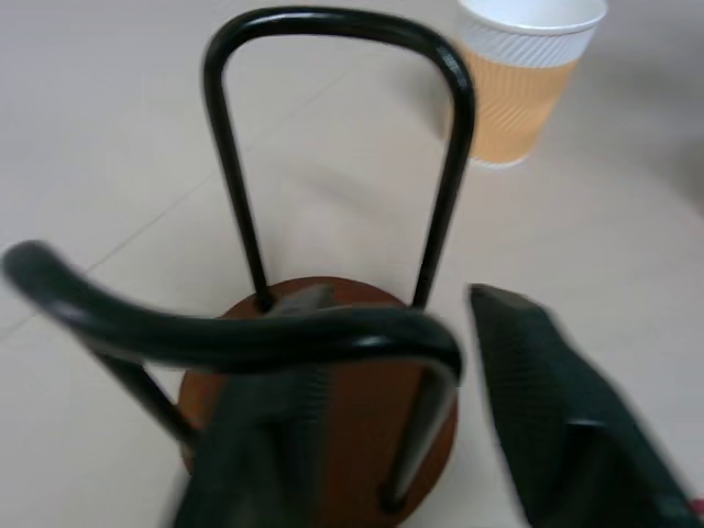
Could you tell me how far apart the spot at pixel column 559, row 342 and the spot at pixel column 538, row 117 really are (millimeters)? No need to be exact. Format: JSON
Answer:
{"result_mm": 205}
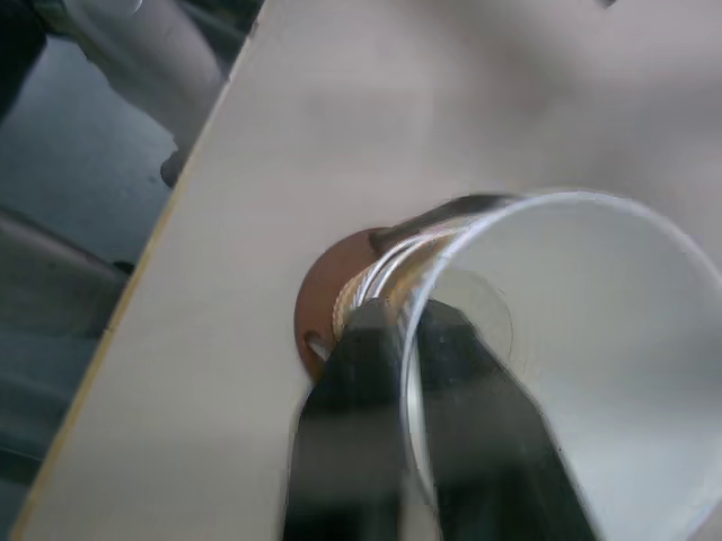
Could you tell me how far apart the spot at pixel column 109, row 21 and the spot at pixel column 152, row 67 really are (millimeters)? No need to be exact. Format: JSON
Answer:
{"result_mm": 46}
